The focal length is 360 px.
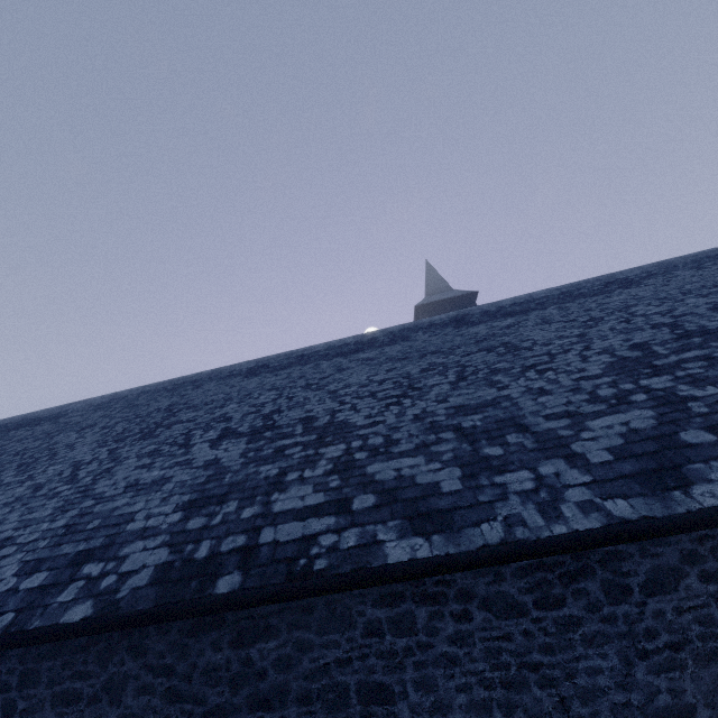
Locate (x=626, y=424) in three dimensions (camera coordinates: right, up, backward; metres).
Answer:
(3.89, -0.95, -5.22)

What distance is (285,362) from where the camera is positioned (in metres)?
12.3

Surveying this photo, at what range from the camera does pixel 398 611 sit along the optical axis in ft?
13.3

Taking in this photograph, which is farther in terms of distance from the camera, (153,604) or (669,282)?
(669,282)

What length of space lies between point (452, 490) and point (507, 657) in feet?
5.79

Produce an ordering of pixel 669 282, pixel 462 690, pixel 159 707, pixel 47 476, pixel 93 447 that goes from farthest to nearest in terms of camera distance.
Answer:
pixel 669 282 → pixel 93 447 → pixel 47 476 → pixel 159 707 → pixel 462 690

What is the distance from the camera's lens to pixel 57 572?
534cm

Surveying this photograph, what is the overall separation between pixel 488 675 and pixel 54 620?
17.2 feet

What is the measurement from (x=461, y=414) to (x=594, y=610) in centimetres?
335

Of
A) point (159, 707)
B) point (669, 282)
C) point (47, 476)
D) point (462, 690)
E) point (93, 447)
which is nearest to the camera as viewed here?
point (462, 690)

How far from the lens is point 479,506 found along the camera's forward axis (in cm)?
453

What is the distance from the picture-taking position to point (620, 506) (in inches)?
159

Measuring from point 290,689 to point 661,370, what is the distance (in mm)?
7311

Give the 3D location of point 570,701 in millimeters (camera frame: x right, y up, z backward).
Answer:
(2085, -3379, -3539)

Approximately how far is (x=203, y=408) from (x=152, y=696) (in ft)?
22.0

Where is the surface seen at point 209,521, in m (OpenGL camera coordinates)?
(-2.31, -2.50, -5.55)

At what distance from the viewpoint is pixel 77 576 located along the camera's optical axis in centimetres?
518

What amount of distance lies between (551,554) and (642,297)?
8891 mm

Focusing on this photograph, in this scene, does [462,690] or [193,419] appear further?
[193,419]

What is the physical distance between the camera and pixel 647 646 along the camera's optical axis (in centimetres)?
358

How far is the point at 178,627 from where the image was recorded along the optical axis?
4.39m

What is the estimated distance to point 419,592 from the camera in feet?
13.4

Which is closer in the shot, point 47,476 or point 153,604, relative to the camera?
point 153,604
